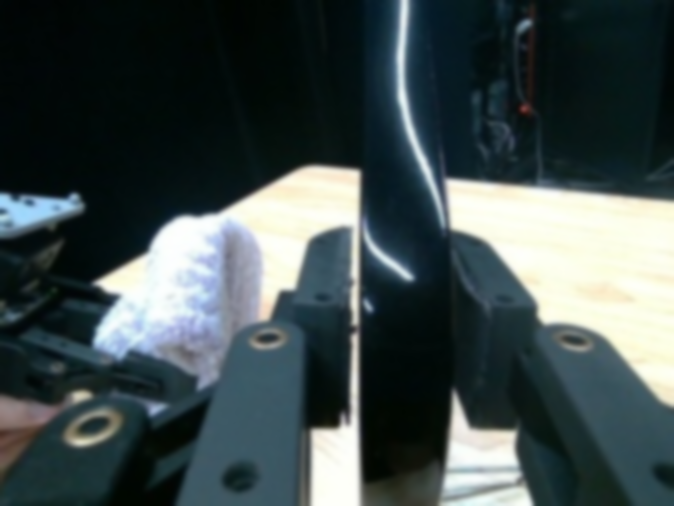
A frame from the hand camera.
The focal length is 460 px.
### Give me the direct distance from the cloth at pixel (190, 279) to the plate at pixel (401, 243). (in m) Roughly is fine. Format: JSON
{"value_m": 0.19}

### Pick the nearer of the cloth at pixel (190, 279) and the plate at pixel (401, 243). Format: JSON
{"value": "plate"}

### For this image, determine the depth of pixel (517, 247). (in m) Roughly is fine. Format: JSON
{"value_m": 0.42}

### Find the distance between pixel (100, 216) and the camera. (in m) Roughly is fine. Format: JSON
{"value_m": 1.11}

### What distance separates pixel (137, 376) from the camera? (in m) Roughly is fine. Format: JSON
{"value_m": 0.24}

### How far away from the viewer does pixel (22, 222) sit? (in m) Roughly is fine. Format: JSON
{"value_m": 0.23}

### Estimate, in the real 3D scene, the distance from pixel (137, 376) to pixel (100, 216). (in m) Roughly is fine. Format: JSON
{"value_m": 0.99}

